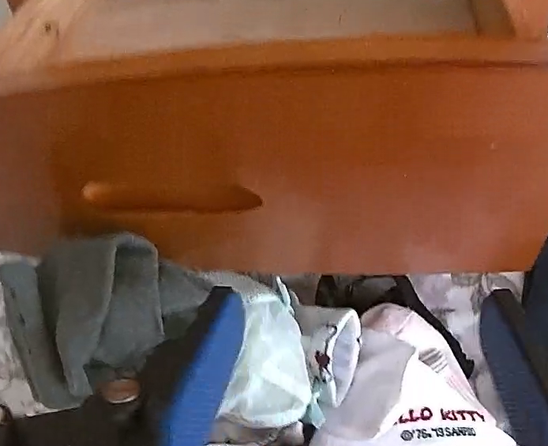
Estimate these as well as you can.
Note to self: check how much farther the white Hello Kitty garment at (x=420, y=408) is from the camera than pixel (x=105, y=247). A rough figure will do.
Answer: about 39 mm
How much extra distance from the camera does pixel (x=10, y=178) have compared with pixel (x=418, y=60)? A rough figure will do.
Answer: about 99 mm
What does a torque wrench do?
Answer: It tightens a bolt or nut to a set amount of torque.
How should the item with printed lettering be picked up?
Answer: Pinch a loose fold gently and lift slowly so it doesn't snag on the other fabric.
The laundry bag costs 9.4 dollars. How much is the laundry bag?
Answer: 9.4 dollars
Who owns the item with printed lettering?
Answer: Can't tell from the photo.
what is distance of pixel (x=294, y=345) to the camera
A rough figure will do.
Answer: about 282 mm
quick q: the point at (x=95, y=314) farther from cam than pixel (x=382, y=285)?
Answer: nope
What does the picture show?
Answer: An orange-brown wooden drawer front with a carved handle groove sits above a jumble of fabric items, including a white one with Hello Kitty lettering, with blue gripper fingers in front.
